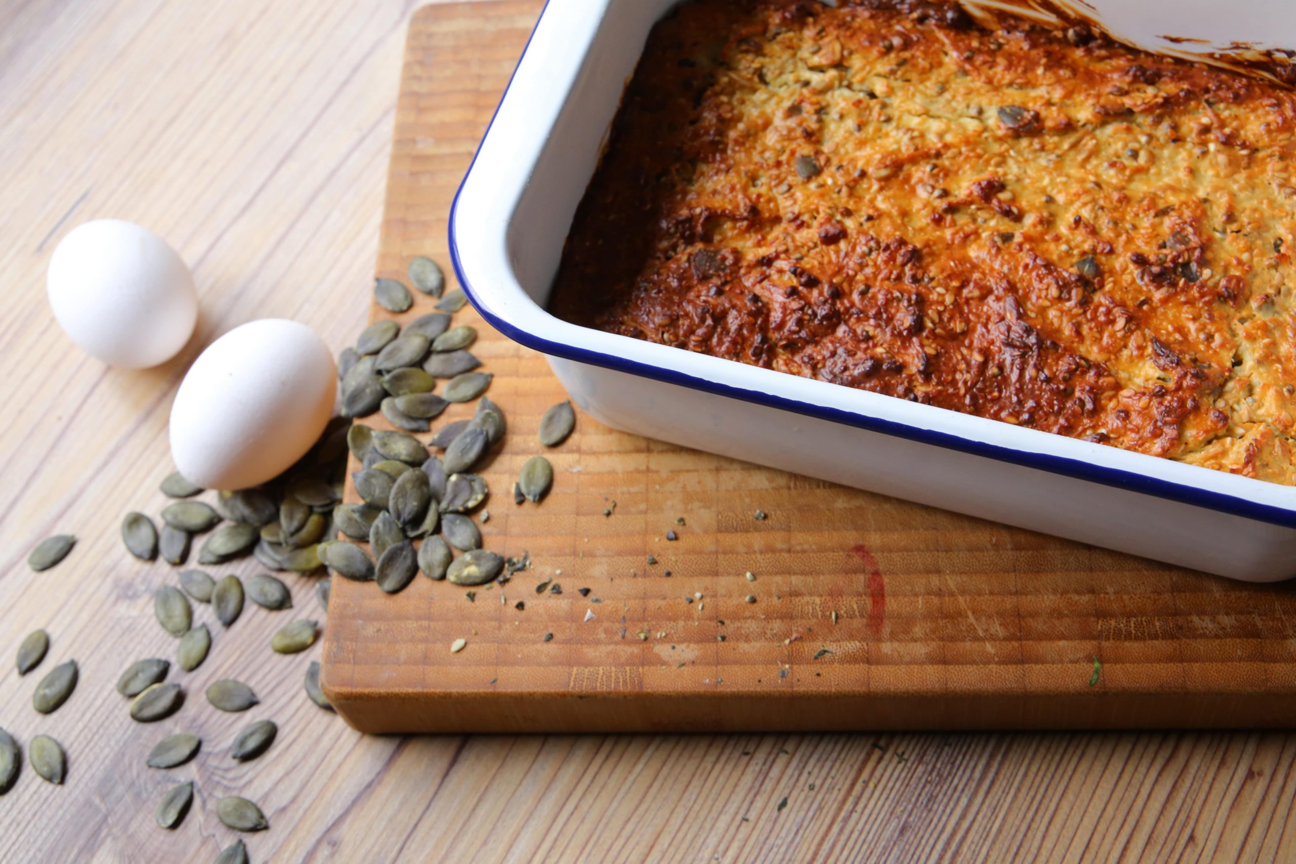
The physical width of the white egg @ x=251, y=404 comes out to 4.0 centimetres.
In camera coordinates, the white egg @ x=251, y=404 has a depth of 46.1 centimetres.
